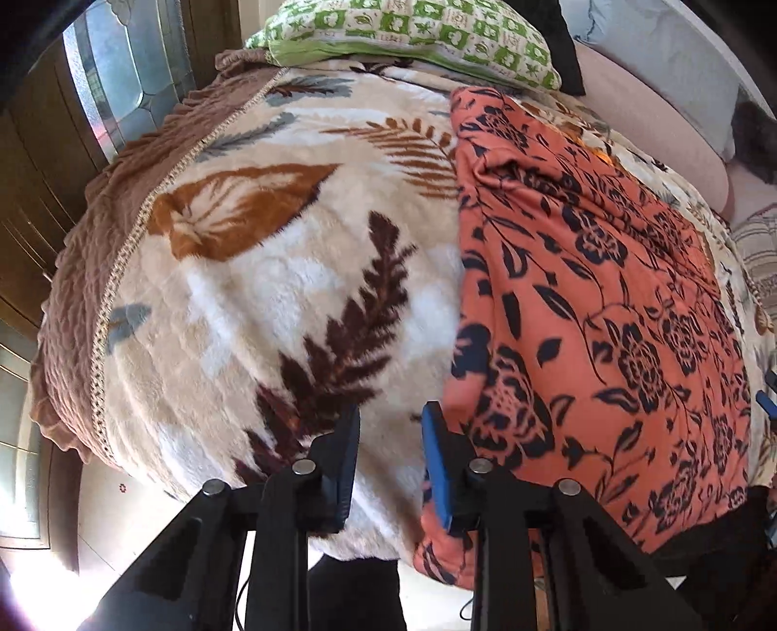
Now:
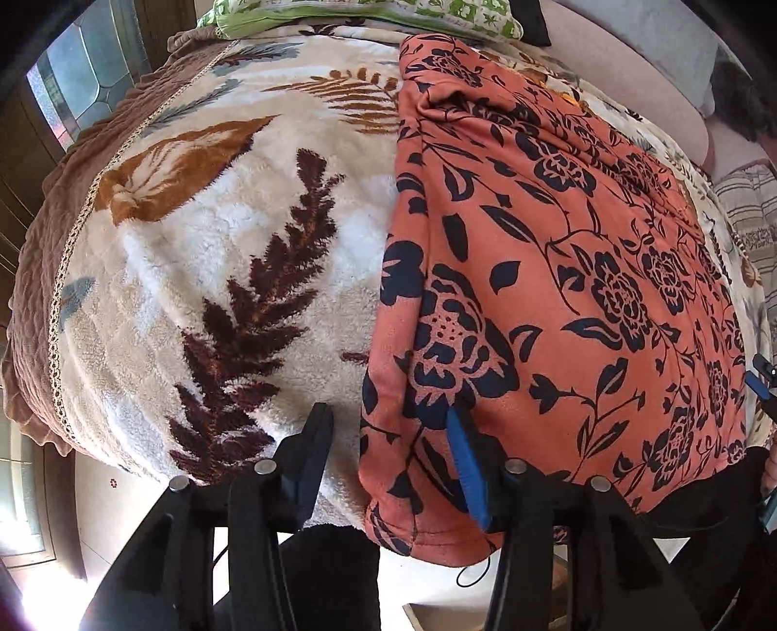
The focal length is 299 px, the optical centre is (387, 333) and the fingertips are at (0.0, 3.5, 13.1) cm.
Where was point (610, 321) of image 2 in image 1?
[631, 388]
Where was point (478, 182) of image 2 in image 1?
[530, 260]
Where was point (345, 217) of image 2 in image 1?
[417, 289]
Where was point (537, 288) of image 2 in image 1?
[574, 362]
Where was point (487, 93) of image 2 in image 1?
[538, 162]
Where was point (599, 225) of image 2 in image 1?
[627, 296]
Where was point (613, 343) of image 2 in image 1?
[631, 408]
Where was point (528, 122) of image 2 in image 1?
[571, 190]
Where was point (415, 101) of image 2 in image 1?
[472, 165]
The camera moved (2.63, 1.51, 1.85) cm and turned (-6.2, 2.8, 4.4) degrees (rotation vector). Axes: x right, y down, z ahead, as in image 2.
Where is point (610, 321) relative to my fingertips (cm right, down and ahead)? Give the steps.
In image 1: (631, 388)
Lens distortion: too large to triangulate
Estimated depth ~ 14.1 cm
Right of the camera ~ 13.3 cm
Down from the camera ~ -0.8 cm
From the fingertips = (right, down, depth) - fingertips = (13.3, -0.8, 14.1) - (0.0, 3.5, 13.1) = (13.3, -4.3, 1.0) cm
Would closing now pinch that exact spot? no
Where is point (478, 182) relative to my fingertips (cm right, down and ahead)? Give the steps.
In image 1: (530, 260)
Lens distortion: too large to triangulate
Estimated depth ~ 14.9 cm
Right of the camera ~ 5.2 cm
Down from the camera ~ -8.7 cm
From the fingertips = (right, down, depth) - fingertips = (5.2, -8.7, 14.9) - (0.0, 3.5, 13.1) = (5.2, -12.2, 1.8) cm
Would closing now pinch that exact spot? no
